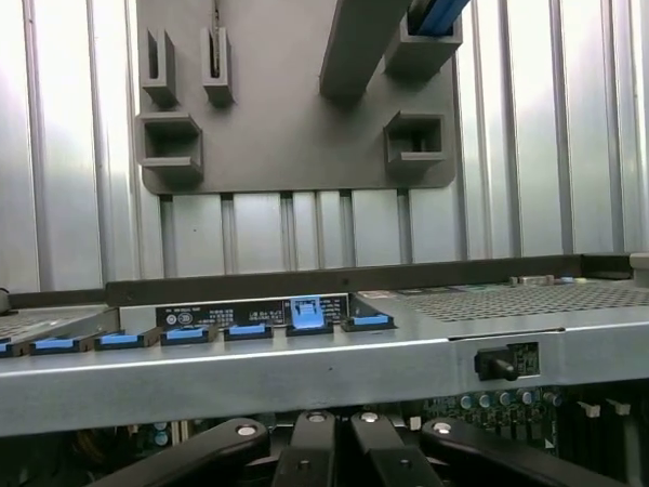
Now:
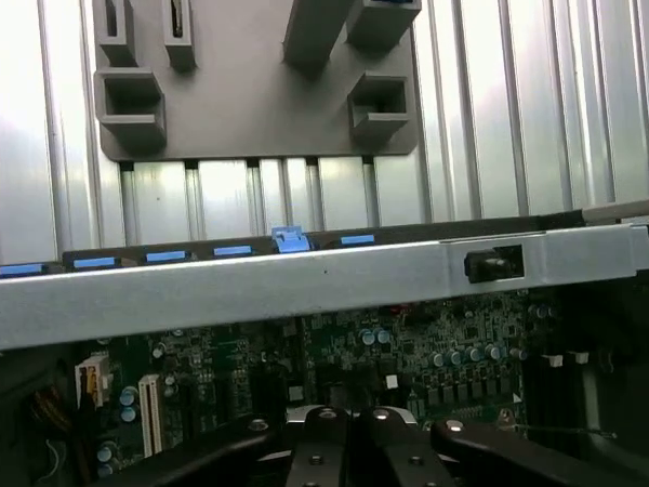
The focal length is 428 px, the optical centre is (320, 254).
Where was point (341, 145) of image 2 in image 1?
[375, 179]
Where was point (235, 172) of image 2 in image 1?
[269, 203]
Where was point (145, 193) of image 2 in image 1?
[182, 223]
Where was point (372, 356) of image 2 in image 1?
hidden
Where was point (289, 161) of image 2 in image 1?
[322, 193]
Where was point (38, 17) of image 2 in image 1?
[89, 56]
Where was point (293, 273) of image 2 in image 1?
[299, 369]
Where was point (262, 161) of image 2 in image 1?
[295, 194]
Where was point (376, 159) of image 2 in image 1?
[412, 191]
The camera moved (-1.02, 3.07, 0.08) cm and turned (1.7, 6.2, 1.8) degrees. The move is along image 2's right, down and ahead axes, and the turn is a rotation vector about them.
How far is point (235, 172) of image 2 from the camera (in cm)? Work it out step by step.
Same point in image 1: (269, 203)
Lens distortion: small
Corrected for the turn = (269, 203) rotated by (-1.7, -6.2, -1.8) degrees = (220, 217)
Parallax in y = 217 - 172 = 45 px
Pixels from centre = 217 - 254 = -37 px
Depth = (focal length * move down - pixels from centre * move ahead) / parallax = (428 * 3.07 - (-37) * 0.08) / 45 = (1313.96 - (-2.96)) / 45 = 1316.92 / 45 = 29.3 cm
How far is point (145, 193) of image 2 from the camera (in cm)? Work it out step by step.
Same point in image 1: (182, 223)
Lens distortion: small
Corrected for the turn = (182, 223) rotated by (-1.7, -6.2, -1.8) degrees = (128, 240)
Parallax in y = 240 - 193 = 47 px
Pixels from centre = 240 - 254 = -14 px
Depth = (focal length * move down - pixels from centre * move ahead) / parallax = (428 * 3.07 - (-14) * 0.08) / 47 = (1313.96 - (-1.12)) / 47 = 1315.08 / 47 = 28.0 cm
